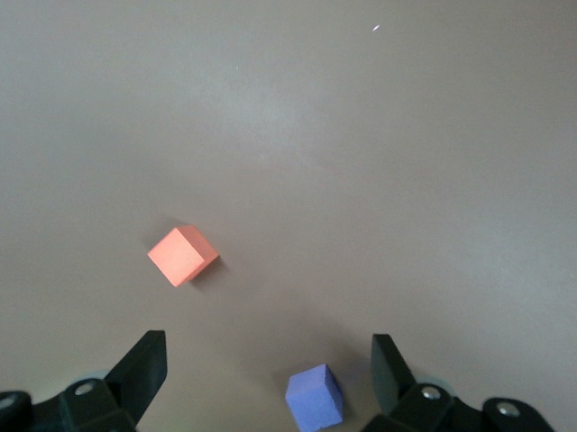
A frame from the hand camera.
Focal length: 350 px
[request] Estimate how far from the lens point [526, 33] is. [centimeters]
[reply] 46.2
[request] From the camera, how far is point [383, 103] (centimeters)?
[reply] 49.2
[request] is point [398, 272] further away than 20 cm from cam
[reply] yes
